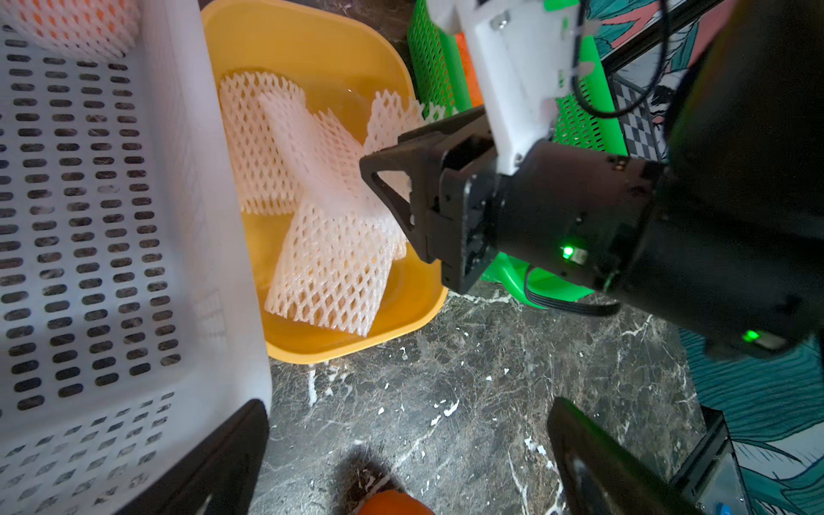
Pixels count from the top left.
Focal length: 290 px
1. If a person nudged the yellow tray at (324, 50) into line with the gripper, toward which side of the image would they nudge it?
right
2. Left or right: which lateral move takes the gripper away from the white basket at (95, 430)?
right
3. Down or up in the picture: which way must the white basket at (95, 430) go to end up at the yellow tray at (324, 50)?
up
4. The white basket at (95, 430) is staying where it is; to get the yellow tray at (324, 50) there, must it go farther from the camera or closer to it?
closer
